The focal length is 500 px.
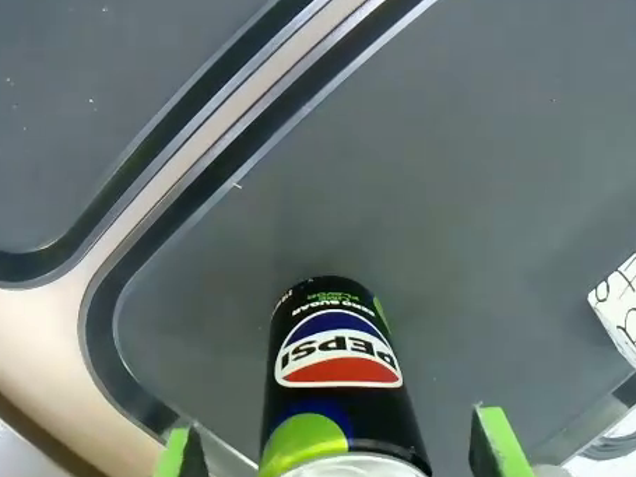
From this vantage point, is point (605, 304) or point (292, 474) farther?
point (605, 304)

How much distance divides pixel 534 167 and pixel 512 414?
0.142 meters

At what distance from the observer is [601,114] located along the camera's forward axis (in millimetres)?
205

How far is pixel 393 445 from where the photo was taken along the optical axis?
124mm

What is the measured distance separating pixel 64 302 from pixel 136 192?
0.071 m

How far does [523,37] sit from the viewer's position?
0.634 ft

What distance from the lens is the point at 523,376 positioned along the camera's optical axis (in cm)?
25.3

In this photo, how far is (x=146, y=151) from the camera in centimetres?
20.2

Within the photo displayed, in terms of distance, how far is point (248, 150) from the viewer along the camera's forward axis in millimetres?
205

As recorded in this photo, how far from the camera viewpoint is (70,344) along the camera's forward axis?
233 mm

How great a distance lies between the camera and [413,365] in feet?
0.807

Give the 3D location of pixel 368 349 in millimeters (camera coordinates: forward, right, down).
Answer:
(166, 17, 37)

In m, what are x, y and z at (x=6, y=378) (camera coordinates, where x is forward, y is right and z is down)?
(0.237, -0.175, 0.073)

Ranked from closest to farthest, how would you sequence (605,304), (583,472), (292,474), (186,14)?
(292,474), (186,14), (605,304), (583,472)

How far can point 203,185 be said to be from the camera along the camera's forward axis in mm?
209

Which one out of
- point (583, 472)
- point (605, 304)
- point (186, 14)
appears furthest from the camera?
point (583, 472)

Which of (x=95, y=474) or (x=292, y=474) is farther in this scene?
(x=95, y=474)

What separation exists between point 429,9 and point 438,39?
0.044ft

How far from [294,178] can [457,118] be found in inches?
2.90

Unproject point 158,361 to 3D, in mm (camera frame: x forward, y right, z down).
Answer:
(236, -79, 60)

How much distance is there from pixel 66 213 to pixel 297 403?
5.49 inches

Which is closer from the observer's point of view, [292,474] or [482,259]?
[292,474]

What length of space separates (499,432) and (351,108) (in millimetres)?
137
